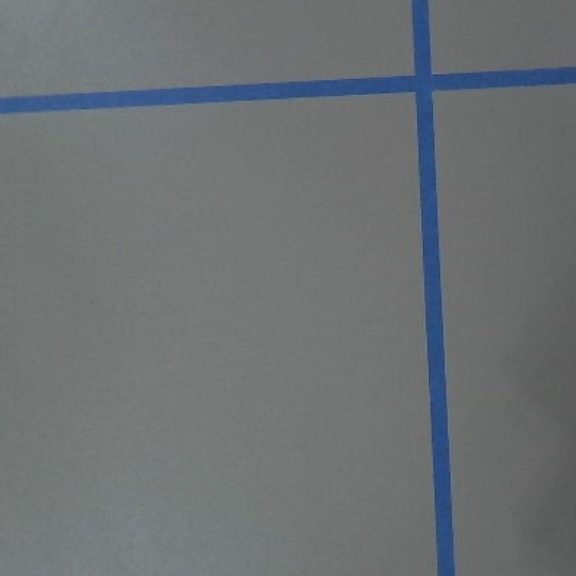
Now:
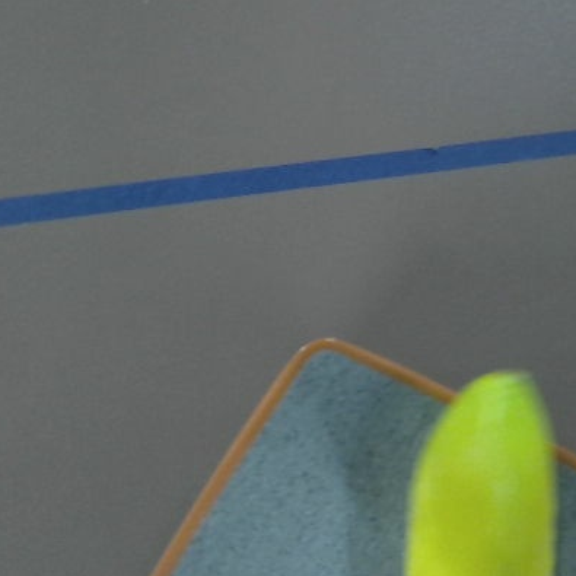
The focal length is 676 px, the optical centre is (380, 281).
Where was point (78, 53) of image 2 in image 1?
out of view
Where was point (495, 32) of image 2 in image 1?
out of view
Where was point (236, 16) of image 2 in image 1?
out of view
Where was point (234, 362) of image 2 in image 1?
out of view
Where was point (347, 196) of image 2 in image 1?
out of view
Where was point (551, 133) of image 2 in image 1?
out of view
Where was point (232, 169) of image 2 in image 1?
out of view
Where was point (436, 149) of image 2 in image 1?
out of view
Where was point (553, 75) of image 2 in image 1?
out of view
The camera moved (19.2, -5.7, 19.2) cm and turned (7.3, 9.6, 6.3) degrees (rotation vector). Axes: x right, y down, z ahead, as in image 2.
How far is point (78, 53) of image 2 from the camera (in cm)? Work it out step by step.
Match in image 1: out of view, so can't triangulate
Depth ≈ 26.0 cm
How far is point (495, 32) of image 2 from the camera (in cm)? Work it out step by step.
Match in image 1: out of view, so can't triangulate
Depth ≈ 28.2 cm
